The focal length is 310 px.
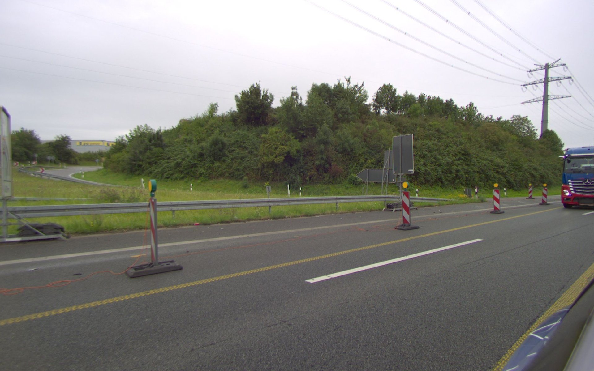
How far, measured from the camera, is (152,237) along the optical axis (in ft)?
25.9

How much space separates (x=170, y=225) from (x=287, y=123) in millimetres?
31339

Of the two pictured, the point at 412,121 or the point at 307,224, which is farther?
the point at 412,121

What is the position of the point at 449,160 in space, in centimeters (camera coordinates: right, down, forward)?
(1984, -255, 3885)

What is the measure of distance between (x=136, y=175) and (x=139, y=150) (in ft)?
12.1

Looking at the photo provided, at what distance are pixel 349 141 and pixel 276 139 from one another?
28.7 feet

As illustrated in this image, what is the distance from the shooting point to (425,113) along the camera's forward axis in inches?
2412

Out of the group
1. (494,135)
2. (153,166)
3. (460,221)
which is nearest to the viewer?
(460,221)

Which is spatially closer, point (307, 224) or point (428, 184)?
point (307, 224)

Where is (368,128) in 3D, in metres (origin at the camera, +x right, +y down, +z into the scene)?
(9.50, -6.49, 38.58)

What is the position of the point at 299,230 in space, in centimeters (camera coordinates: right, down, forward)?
(20, 139, 909)

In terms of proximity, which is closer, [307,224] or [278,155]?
[307,224]

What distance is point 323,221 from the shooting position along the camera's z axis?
11.3 metres

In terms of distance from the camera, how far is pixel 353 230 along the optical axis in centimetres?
918

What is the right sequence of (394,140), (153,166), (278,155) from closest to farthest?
(394,140)
(278,155)
(153,166)

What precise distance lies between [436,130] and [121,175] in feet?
157

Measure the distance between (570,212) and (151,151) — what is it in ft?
148

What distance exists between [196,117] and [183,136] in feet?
12.1

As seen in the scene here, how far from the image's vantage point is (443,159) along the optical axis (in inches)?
1535

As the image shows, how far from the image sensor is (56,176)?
32.8 metres

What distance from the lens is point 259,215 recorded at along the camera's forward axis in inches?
480

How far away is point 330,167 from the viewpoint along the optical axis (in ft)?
118

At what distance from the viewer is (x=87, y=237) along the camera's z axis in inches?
309
